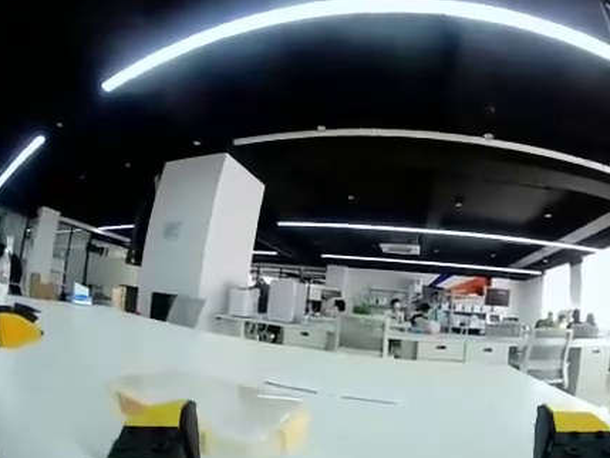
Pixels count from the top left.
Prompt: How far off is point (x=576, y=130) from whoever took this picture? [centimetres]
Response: Approx. 194.3cm.

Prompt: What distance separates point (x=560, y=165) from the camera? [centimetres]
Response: Approx. 245.3cm.

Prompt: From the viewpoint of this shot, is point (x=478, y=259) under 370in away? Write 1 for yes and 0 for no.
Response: 1

